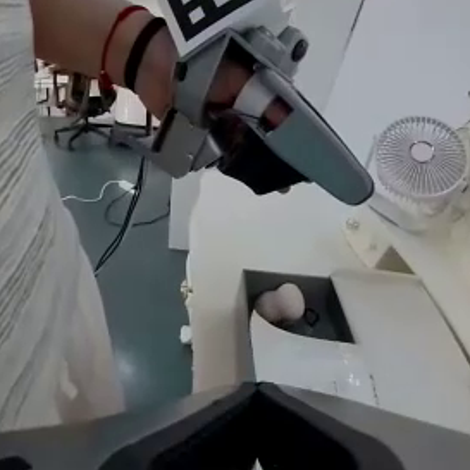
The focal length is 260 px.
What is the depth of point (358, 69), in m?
0.770
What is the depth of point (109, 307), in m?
1.110
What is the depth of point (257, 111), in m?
0.148
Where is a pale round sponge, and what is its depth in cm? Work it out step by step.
Position in the image: (279, 303)
Edge pixels: (267, 291), (297, 321)
Apparent size = √((297 − 267)² + (321 − 291)²) = 42 px
Physical size ≈ 4.7 cm
Depth = focal length × physical size ÷ apparent size = 260 × 4.7 ÷ 42 = 29.1 cm
